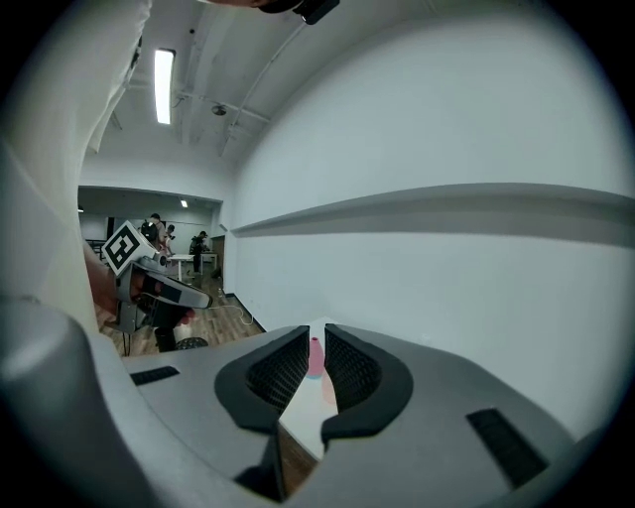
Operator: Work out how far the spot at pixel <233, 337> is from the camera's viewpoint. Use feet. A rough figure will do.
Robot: 6 feet
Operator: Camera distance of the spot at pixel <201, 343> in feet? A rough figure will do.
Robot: 4 feet
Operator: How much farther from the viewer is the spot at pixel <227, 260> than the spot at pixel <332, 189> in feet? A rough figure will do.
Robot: 8 feet
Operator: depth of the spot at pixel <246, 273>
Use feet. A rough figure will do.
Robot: 8 feet
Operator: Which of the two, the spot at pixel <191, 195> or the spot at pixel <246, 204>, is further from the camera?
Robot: The spot at pixel <191, 195>
